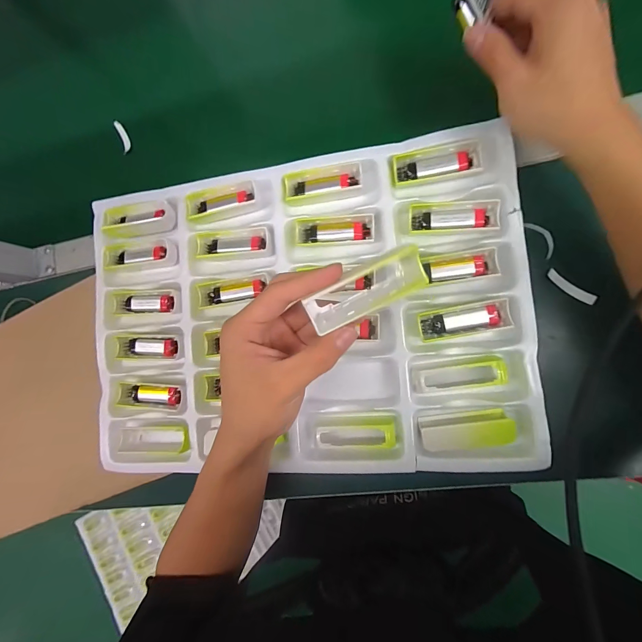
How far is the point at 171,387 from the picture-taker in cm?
35.2

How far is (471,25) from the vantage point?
243 mm

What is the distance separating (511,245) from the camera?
0.953 ft

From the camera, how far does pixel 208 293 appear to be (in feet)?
1.145

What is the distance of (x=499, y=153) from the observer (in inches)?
11.69

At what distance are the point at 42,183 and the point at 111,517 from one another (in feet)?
3.446

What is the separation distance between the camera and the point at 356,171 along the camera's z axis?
326mm

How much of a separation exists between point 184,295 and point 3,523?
0.401 meters

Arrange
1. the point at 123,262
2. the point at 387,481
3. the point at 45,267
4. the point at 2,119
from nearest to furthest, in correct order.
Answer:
the point at 387,481 → the point at 123,262 → the point at 45,267 → the point at 2,119

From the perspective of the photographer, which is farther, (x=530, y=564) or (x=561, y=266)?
(x=561, y=266)

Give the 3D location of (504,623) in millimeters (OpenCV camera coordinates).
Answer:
(118, 194, 206)

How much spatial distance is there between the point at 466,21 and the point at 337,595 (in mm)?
441

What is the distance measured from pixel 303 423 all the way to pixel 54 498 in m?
0.389

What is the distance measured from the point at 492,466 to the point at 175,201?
42.3cm

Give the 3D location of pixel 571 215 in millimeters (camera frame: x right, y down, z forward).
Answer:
(224, -94, 287)

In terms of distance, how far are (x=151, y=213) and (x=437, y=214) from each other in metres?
0.316

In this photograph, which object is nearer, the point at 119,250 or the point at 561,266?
the point at 561,266

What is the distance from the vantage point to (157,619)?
259 mm

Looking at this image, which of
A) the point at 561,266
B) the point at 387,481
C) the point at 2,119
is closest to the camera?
the point at 561,266

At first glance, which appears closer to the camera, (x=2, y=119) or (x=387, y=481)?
(x=387, y=481)

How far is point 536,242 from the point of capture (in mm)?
312

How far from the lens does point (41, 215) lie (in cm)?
104.7

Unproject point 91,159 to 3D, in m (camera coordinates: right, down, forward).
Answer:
(-0.739, -0.521, 1.034)
